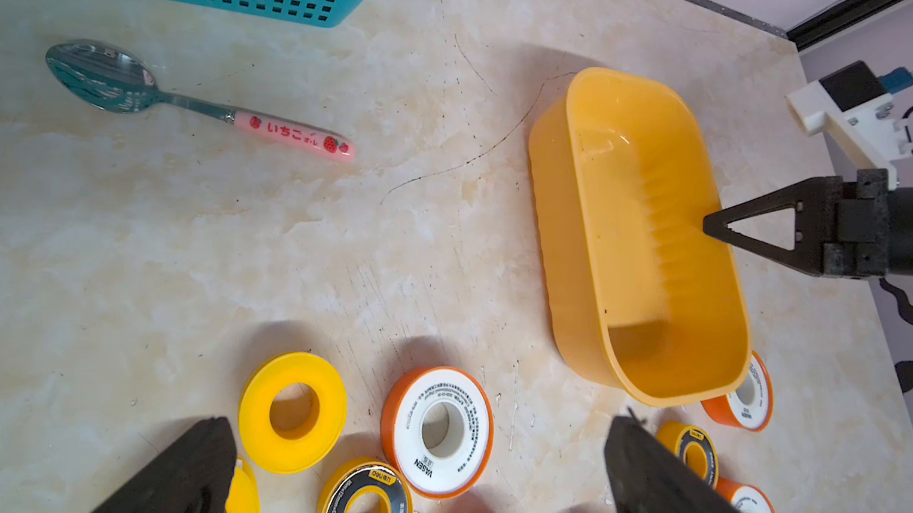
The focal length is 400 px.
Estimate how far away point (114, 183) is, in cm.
23.1
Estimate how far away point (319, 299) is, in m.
0.26
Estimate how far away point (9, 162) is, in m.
0.21
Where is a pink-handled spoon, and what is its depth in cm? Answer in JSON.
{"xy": [100, 74], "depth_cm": 22.3}
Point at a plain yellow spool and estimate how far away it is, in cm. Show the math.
Pixel: (283, 450)
Endpoints: (239, 413), (346, 413)
Size in the image = 346 − 239 = 107 px
Actual size ≈ 5.7 cm
Depth = focal length × actual size ÷ size in the image = 400 × 5.7 ÷ 107 = 21.3 cm
